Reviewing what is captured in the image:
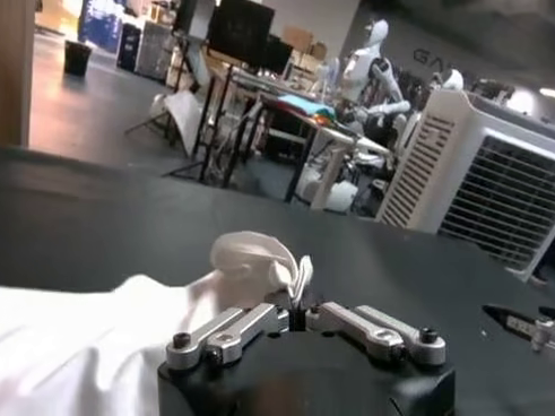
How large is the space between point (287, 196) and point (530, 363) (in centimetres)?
222.7

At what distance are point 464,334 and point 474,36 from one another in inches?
280.06

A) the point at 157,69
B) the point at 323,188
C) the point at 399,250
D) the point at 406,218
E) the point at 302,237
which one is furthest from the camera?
the point at 157,69

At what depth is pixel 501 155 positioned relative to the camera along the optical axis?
1298 millimetres

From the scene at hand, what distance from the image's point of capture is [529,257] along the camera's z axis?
1442 millimetres

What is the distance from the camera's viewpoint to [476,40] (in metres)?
6.17

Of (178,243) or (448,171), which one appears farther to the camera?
(448,171)

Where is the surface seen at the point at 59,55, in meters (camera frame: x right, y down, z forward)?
(-2.967, -2.063, 5.015)

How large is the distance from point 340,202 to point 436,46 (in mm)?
4820

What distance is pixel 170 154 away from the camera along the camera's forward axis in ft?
10.22

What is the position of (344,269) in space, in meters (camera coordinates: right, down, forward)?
(0.097, 0.090, 0.541)

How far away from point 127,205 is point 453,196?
1.20m

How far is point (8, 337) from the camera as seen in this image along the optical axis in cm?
26.6

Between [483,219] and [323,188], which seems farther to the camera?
[323,188]

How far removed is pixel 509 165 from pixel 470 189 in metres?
0.15

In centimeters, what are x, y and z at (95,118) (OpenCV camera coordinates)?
(-161.7, -79.7, 328.7)

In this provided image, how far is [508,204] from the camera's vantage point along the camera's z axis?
4.464ft

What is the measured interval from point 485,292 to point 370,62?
2500mm

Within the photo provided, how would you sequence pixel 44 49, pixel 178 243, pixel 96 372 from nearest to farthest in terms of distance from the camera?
1. pixel 96 372
2. pixel 178 243
3. pixel 44 49

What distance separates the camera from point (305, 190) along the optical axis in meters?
3.02

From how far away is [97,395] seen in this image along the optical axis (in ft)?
0.82

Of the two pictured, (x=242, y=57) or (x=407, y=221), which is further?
(x=242, y=57)

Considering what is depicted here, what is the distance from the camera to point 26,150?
20.55 inches
